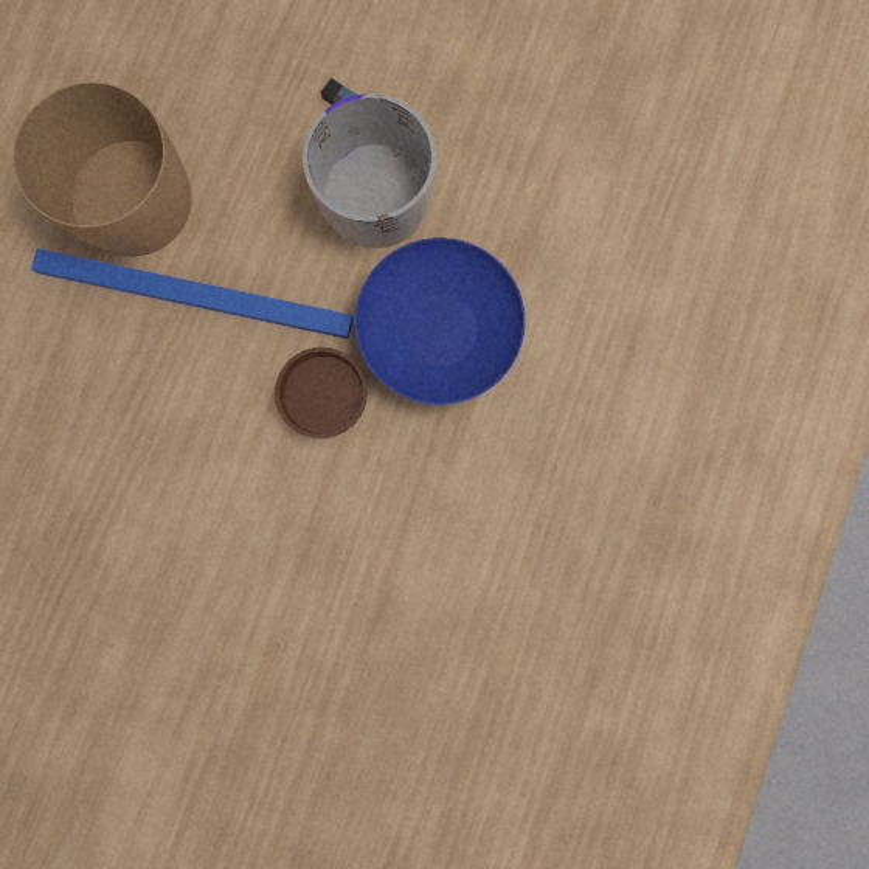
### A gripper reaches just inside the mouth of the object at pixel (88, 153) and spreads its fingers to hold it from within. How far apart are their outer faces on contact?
116 mm

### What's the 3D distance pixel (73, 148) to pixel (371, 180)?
257 mm

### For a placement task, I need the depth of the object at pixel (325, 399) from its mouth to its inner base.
13 mm

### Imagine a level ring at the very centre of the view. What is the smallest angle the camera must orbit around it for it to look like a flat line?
84°

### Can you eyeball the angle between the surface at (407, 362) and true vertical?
62°

